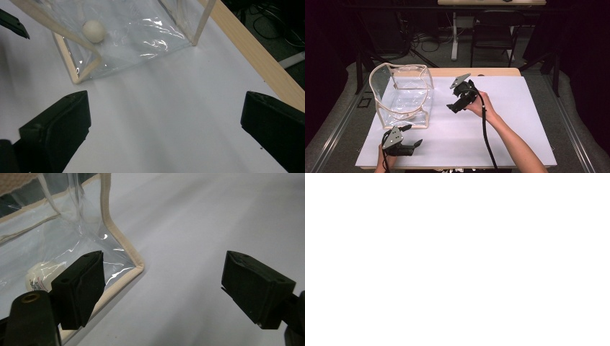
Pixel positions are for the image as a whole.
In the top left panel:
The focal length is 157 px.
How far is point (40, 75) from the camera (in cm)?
25.5
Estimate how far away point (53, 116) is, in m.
0.061
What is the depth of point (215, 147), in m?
0.242
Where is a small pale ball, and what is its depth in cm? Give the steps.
Location: (94, 31)
Edges: (85, 23), (102, 39)
Apparent size = sqrt((102 - 85)^2 + (39 - 23)^2) = 23 px
True size ≈ 4.2 cm
Distance = focal length * true size / apparent size = 157 * 4.2 / 23 = 28.7 cm
